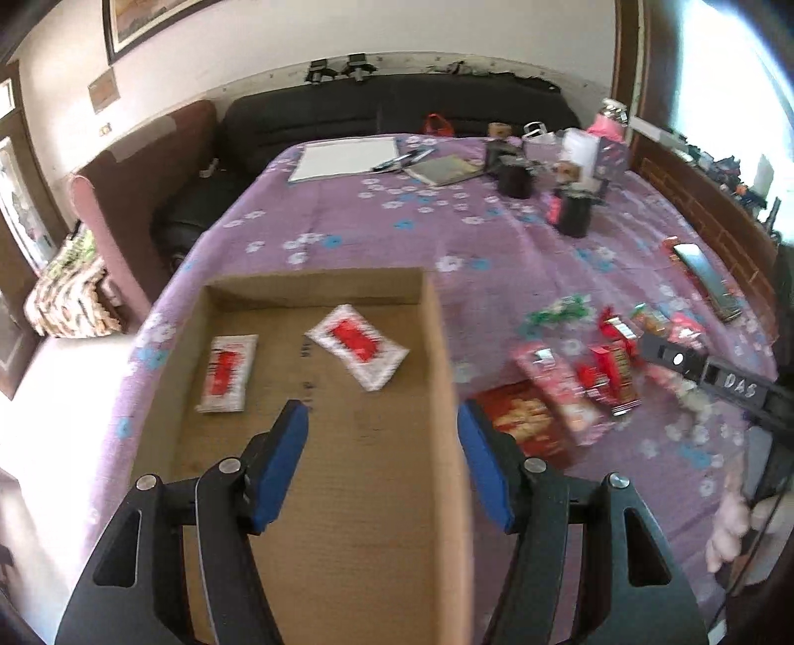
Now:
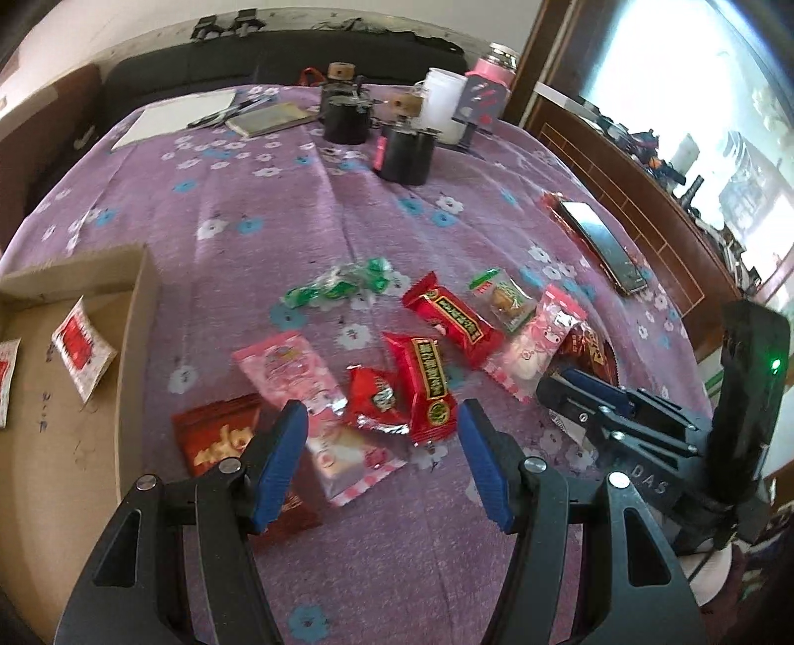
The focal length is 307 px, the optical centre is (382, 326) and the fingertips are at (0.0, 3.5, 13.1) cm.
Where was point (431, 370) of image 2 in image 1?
[621, 368]
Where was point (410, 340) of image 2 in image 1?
[609, 348]
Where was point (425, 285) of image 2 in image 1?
[606, 314]
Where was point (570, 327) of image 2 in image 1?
[693, 343]
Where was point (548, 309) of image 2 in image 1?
[677, 331]
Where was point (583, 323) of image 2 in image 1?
[700, 341]
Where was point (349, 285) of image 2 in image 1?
[567, 312]
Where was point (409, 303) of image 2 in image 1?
[600, 326]
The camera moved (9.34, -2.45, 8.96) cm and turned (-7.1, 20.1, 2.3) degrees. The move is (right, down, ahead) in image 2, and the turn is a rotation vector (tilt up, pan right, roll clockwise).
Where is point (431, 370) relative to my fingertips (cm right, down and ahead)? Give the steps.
Same point in image 1: (621, 368)
Lens distortion: too large to triangulate
Depth by eye ≈ 16.1 cm
Right of the camera = (x − centre x) × depth ÷ focal length = (431 − 382) × 16.1 ÷ 307 = 2.6 cm
Down from the camera = (y − centre y) × depth ÷ focal length = (370 − 326) × 16.1 ÷ 307 = 2.3 cm
Offset = (right, down, depth) − fingertips = (2.6, 2.3, 16.1) − (0.0, 3.5, 13.1) = (2.6, -1.2, 3.0) cm
Between the fingers? no
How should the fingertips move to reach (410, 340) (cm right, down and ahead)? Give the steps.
Same point in image 1: (609, 348)
Lens distortion: too large to triangulate
Depth by eye ≈ 17.0 cm
Right of the camera = (x − centre x) × depth ÷ focal length = (410 − 382) × 17.0 ÷ 307 = 1.6 cm
Down from the camera = (y − centre y) × depth ÷ focal length = (340 − 326) × 17.0 ÷ 307 = 0.8 cm
Offset = (right, down, depth) − fingertips = (1.6, 0.8, 17.0) − (0.0, 3.5, 13.1) = (1.6, -2.7, 3.9) cm
Between the fingers? no
